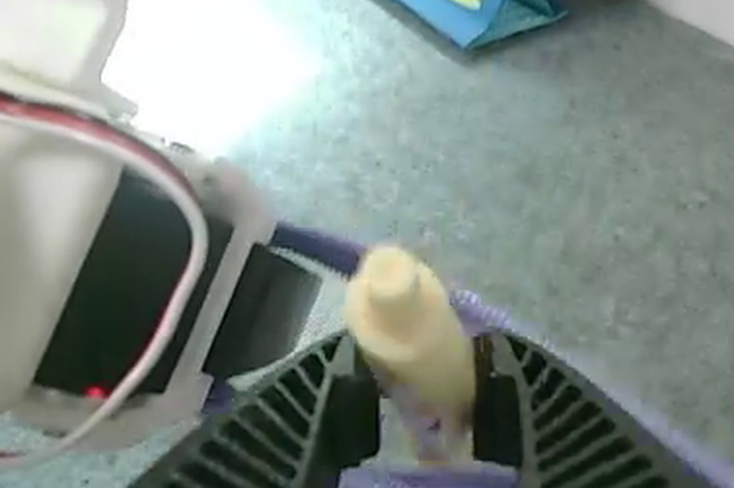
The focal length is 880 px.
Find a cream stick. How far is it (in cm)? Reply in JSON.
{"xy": [409, 327], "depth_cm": 11.6}
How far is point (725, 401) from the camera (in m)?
0.358
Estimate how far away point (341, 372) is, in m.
0.118
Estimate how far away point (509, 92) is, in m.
0.522
